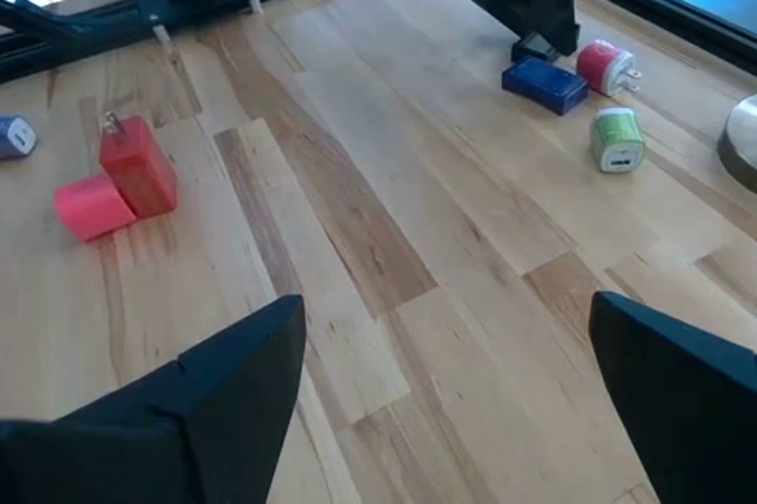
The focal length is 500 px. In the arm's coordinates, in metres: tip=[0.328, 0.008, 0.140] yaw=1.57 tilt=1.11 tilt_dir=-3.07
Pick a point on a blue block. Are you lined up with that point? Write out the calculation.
Blue block: at (533, 78)
Going straight down, the gripper lands at: (489, 499)
Gap right in the image ≈ 0.066 m
Gap up in the image ≈ 0.299 m
Image right, in the arm's axes = (cos(yaw), sin(yaw)) = (cos(1.57), sin(1.57)) = (0.001, 1.000)
Image up, in the arm's axes = (-sin(yaw), cos(yaw)) = (-1.000, 0.001)
Move = gap right · image right + gap up · image up = 0.066 · (0.001, 1.000) + 0.299 · (-1.000, 0.001) = (-0.299, 0.066) m
Target = tip + move = (0.328, 0.008) + (-0.299, 0.066) = (0.029, 0.074) m
Distance to move = √((-0.299)² + 0.066²) = 0.306 m
Lined up (within 0.02 m)? 0.306 ≥ 0.02, so no
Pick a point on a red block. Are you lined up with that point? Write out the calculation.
Red block: at (133, 161)
Going straight down, the gripper lands at: (489, 499)
Gap right in the image ≈ -0.210 m
Gap up in the image ≈ 0.192 m
Image right, in the arm's axes = (cos(yaw), sin(yaw)) = (cos(1.57), sin(1.57)) = (0.001, 1.000)
Image up, in the arm's axes = (-sin(yaw), cos(yaw)) = (-1.000, 0.001)
Move = gap right · image right + gap up · image up = -0.210 · (0.001, 1.000) + 0.192 · (-1.000, 0.001) = (-0.192, -0.210) m
Target = tip + move = (0.328, 0.008) + (-0.192, -0.210) = (0.136, -0.202) m
Distance to move = √((-0.192)² + (-0.210)²) = 0.285 m
Lined up (within 0.02 m)? 0.285 ≥ 0.02, so no
